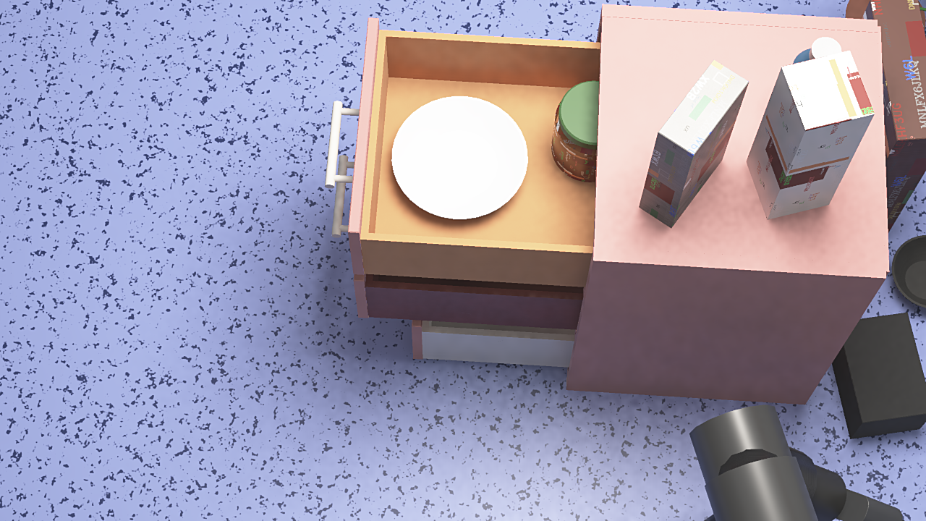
Report the depth value at the spot at pixel [516, 320].
(A) 2.0 m
(B) 1.0 m
(C) 0.5 m
(D) 4.2 m
(A)
Distance of the box at [692, 143] from the lens?
(A) 1.1 m
(B) 1.6 m
(B)
How far is the spot at pixel [763, 294] from where the picture was taken?
(A) 3.8 m
(B) 1.8 m
(C) 16.5 m
(D) 8.0 m
(B)
